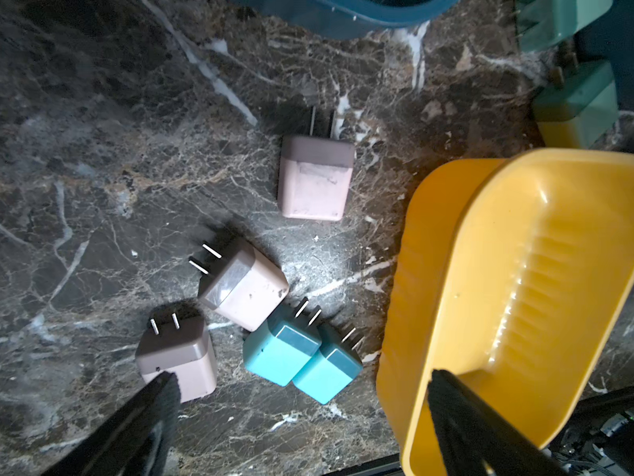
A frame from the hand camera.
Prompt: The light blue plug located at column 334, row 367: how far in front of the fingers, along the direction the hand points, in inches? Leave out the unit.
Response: 2.9

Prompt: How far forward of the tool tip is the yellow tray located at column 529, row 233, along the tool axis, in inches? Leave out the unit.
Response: 5.9

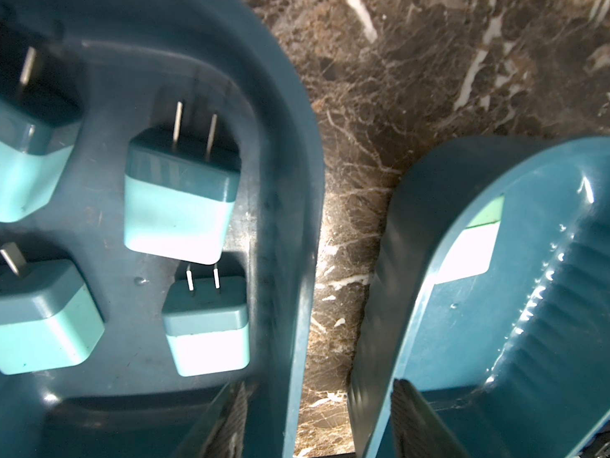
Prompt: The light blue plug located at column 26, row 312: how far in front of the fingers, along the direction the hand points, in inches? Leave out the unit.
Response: 1.3

